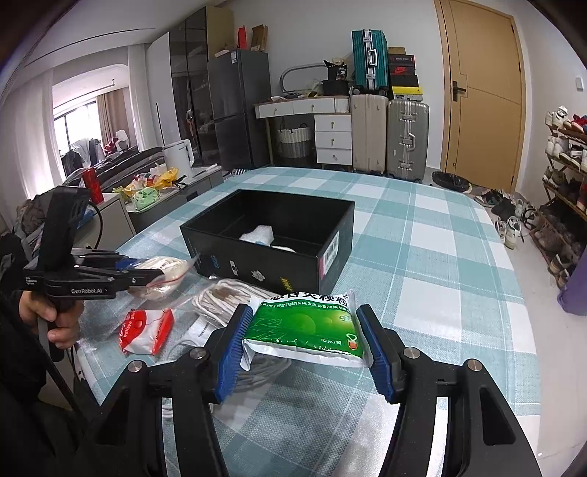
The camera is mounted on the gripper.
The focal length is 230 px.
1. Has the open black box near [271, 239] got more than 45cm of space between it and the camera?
Nope
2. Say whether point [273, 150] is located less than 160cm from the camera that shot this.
Nope
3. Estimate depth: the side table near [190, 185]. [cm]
Roughly 99.0cm
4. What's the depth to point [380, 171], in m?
Roughly 1.795m
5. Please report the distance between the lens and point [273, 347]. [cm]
Roughly 9.4cm
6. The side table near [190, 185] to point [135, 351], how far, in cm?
Roughly 101.1cm
